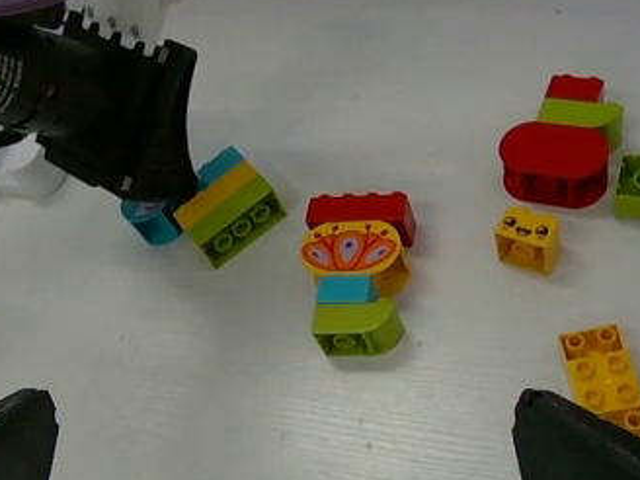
Q1. Which side of the small yellow face cube at (x=527, y=237) needs a block so the blue brick at (x=354, y=289) can't slide sideways into it, left or right, from the camera's view? Format: JSON
A1. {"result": "left"}

Q2. If the photo is rotated 180 degrees, on which side of the small yellow face cube at (x=527, y=237) does the blue brick at (x=354, y=289) appear, left or right? Format: JSON
A2. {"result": "right"}

